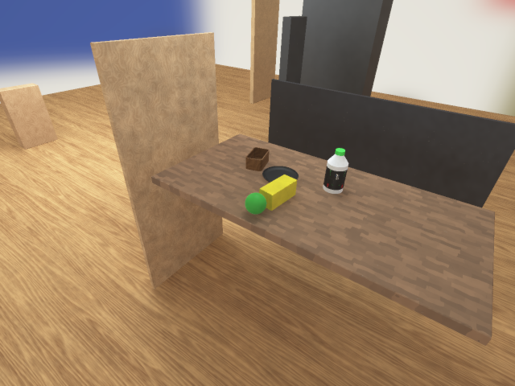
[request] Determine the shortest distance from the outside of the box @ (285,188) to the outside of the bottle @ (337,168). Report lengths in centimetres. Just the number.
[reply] 11
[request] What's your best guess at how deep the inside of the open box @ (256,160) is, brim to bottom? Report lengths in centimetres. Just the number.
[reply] 4
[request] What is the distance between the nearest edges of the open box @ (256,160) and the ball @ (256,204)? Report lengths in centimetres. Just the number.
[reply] 22
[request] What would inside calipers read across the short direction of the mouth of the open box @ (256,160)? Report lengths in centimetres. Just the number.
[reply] 6
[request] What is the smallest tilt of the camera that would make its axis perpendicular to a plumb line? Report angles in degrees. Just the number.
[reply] 33
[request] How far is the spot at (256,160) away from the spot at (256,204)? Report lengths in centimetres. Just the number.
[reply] 28
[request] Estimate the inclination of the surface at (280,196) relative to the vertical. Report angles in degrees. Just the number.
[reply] 1
